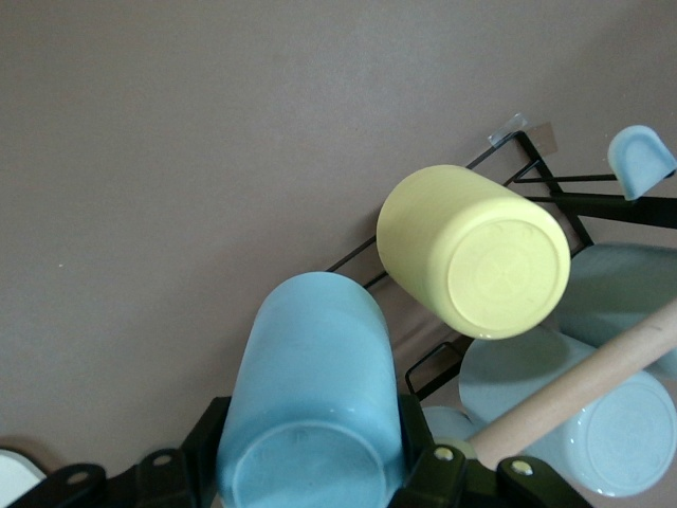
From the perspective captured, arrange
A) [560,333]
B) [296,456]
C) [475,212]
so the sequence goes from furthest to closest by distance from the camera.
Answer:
[560,333] → [475,212] → [296,456]

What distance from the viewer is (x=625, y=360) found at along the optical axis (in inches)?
5.90

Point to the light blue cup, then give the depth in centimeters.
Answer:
[308,409], 11.2 centimeters

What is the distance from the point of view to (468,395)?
0.784ft

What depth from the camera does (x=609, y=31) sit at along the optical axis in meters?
0.299

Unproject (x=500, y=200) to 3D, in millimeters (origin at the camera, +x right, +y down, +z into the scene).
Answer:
(60, -22, 154)

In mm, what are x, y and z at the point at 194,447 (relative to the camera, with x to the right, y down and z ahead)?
(-44, 56, 122)

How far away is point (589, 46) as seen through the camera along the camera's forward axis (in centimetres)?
30.0

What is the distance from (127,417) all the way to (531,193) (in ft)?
1.208

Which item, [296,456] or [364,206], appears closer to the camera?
[296,456]

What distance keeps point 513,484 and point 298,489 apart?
0.187ft

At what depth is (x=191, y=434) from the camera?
12.9 centimetres

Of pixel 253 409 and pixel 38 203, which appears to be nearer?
pixel 253 409

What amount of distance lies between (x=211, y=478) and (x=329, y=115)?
243mm

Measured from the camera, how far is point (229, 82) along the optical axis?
11.39 inches

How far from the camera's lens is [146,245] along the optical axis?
30.6cm

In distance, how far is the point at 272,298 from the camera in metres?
0.186

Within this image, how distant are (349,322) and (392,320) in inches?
7.04
